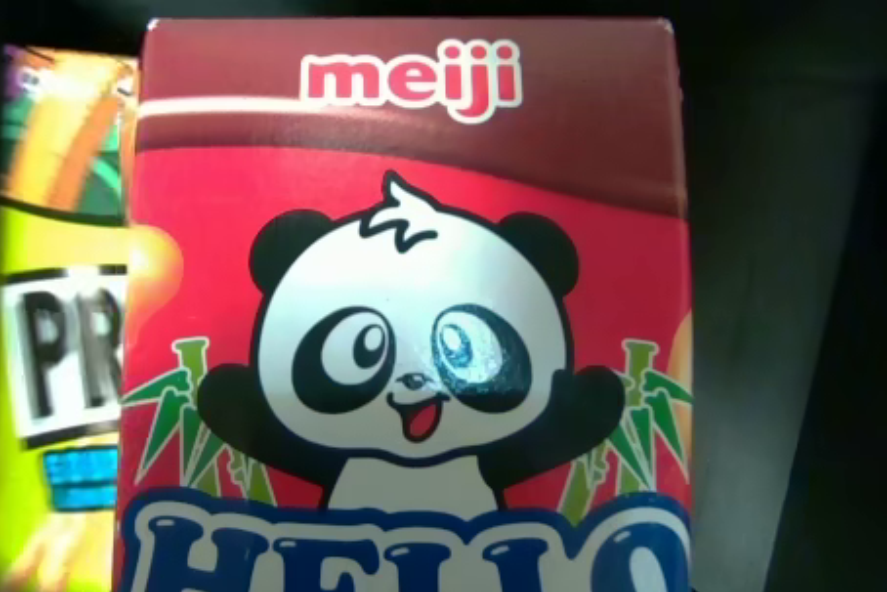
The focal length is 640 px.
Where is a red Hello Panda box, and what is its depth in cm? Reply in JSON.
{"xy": [409, 397], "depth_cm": 6.3}
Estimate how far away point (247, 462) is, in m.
0.062
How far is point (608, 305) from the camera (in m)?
0.065
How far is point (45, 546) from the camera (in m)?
0.145
